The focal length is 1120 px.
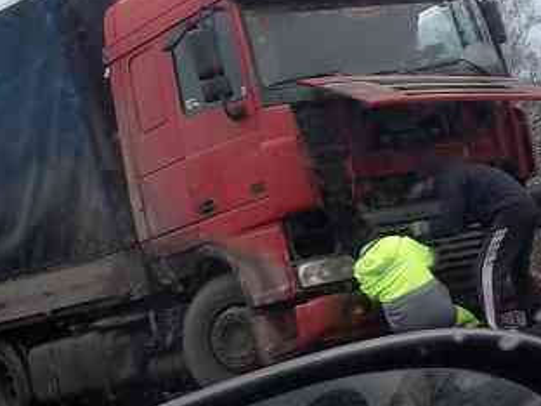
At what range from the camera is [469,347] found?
6.77 feet

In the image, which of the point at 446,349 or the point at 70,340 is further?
the point at 70,340

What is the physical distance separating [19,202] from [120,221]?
1136 millimetres

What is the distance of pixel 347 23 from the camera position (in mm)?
7863

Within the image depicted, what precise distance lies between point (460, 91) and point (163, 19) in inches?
86.3

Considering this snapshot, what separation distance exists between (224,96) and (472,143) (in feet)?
6.45

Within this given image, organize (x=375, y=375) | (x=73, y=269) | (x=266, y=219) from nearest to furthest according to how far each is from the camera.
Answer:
(x=375, y=375) < (x=266, y=219) < (x=73, y=269)

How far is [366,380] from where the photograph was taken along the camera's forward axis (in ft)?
6.45

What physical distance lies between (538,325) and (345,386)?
708cm

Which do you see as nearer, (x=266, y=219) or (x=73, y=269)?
(x=266, y=219)

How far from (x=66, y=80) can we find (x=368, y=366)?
23.3 ft

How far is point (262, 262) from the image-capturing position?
769 centimetres

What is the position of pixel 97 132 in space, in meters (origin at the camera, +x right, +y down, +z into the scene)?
(-1.29, -0.53, 8.70)

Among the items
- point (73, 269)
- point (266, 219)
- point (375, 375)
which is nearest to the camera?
point (375, 375)

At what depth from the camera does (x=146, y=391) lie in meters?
9.51

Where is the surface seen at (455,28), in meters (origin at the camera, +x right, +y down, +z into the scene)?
(1.37, -1.30, 8.26)

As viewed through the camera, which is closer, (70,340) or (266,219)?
(266,219)

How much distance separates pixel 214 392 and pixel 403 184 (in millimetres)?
6229

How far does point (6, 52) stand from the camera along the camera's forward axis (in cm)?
916

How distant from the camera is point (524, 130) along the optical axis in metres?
8.58

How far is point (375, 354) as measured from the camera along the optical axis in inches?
76.6

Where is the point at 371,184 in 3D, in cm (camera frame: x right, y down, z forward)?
(71, -13, 783)

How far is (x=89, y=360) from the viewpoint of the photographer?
30.6 ft
